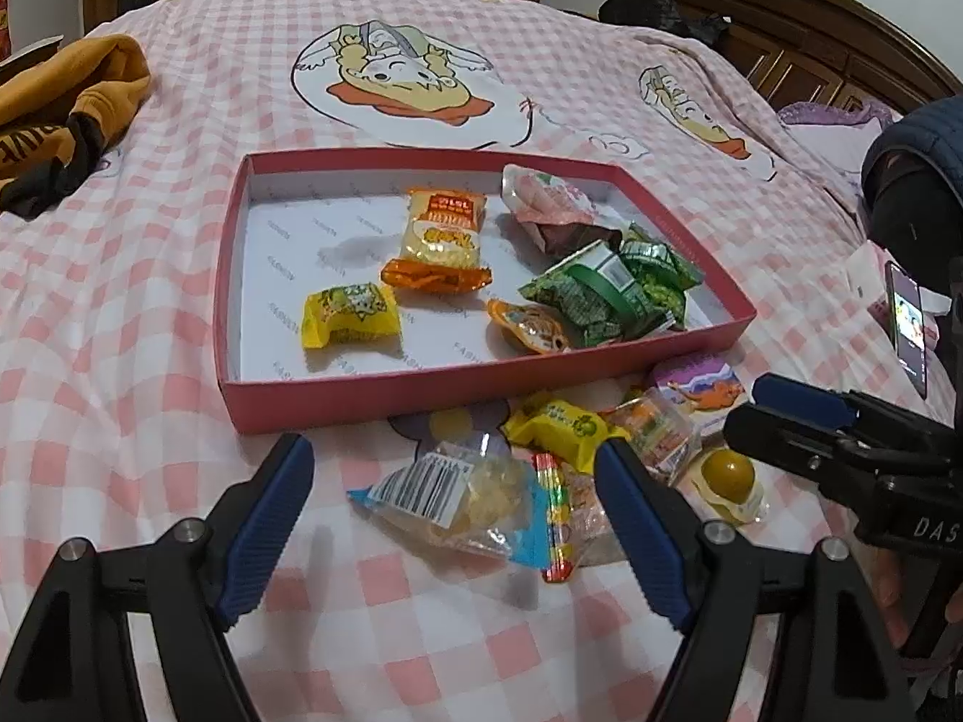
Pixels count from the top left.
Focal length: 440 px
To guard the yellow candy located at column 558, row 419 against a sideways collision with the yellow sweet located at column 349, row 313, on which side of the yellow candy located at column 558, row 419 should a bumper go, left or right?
Left.
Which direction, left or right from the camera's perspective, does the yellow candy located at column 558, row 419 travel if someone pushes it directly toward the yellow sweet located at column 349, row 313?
Left.
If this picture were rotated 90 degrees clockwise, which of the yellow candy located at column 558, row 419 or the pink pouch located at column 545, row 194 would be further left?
The yellow candy.
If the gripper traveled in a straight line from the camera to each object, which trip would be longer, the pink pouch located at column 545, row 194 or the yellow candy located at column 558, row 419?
The pink pouch.
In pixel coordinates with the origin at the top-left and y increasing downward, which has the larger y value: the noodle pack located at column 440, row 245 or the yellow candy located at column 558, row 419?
The yellow candy.
